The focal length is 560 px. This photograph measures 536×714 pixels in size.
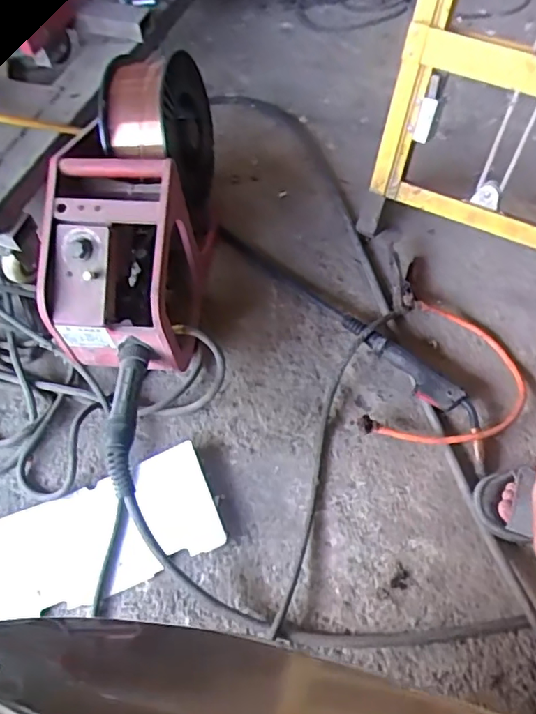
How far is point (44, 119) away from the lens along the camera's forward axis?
101.1 cm

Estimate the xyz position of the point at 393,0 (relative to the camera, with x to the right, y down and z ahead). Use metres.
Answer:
(0.362, -1.027, 1.614)

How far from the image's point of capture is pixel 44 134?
40.67 inches

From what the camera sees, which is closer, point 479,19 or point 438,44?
point 438,44

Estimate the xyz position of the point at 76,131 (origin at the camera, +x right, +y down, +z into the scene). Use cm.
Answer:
(-36.0, -42.5, 105.6)

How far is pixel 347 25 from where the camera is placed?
1.523 metres

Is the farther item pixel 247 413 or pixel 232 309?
pixel 232 309

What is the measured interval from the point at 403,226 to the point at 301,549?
0.650 m

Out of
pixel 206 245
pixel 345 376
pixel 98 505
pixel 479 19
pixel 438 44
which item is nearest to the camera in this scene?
pixel 438 44

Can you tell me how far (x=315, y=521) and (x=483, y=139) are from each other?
97.2 cm

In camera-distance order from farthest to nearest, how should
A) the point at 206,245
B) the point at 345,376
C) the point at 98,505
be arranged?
the point at 206,245
the point at 345,376
the point at 98,505

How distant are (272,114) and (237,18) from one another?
39.7 centimetres

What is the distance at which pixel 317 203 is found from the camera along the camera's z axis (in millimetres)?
1185

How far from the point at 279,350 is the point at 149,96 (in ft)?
1.554

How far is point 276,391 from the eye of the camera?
98.6 cm

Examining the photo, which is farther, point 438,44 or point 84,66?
point 84,66

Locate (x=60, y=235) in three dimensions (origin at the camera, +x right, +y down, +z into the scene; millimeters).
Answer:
(-304, -178, 822)

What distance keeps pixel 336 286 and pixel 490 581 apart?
1.874 ft

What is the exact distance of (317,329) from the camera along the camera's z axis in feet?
3.422

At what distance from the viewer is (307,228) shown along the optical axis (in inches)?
45.78

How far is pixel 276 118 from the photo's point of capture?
1.314m

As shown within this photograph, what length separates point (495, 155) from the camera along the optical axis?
36.51 inches

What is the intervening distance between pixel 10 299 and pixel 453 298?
851 mm
